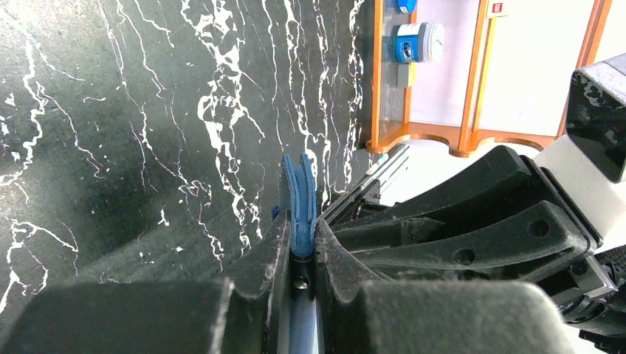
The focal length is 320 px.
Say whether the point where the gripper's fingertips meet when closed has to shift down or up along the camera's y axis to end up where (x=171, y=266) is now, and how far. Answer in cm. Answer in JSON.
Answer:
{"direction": "down", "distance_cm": 5.6}

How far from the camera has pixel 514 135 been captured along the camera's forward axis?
0.578 meters

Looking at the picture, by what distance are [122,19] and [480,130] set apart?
60.2 cm

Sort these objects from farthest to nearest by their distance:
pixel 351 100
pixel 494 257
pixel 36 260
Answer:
pixel 351 100 > pixel 36 260 > pixel 494 257

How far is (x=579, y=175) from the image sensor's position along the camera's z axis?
0.505 ft

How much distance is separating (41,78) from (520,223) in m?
0.257

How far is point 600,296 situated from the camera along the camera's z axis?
13.7 cm

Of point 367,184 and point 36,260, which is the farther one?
point 367,184

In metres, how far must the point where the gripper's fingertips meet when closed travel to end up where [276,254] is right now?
0.056

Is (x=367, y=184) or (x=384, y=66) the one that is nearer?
(x=384, y=66)

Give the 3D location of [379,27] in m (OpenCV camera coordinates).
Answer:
(0.109, -0.230, 0.479)

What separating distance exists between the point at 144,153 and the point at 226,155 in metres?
0.081

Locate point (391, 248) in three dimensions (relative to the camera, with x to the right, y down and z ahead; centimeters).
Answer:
(4.4, 3.6, 16.7)

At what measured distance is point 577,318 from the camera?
18.2cm

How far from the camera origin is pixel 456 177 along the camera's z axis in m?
0.178

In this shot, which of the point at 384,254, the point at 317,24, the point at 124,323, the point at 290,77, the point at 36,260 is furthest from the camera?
the point at 317,24

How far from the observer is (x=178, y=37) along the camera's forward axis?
238 mm

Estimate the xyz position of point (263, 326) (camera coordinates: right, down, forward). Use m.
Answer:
(-0.007, 0.025, 0.054)

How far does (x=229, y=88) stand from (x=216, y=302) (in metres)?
0.280

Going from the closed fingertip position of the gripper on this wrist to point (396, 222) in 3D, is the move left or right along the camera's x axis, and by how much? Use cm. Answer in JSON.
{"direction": "right", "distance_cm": 5.2}

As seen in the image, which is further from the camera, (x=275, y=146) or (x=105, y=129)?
(x=275, y=146)

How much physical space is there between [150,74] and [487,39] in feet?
1.823

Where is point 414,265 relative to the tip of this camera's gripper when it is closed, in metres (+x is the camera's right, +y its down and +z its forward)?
(0.056, 0.025, 0.010)

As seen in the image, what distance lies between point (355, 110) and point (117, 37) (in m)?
0.372

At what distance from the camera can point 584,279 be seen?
135 mm

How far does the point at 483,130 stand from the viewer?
603 millimetres

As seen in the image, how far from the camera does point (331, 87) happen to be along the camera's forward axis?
43.8cm
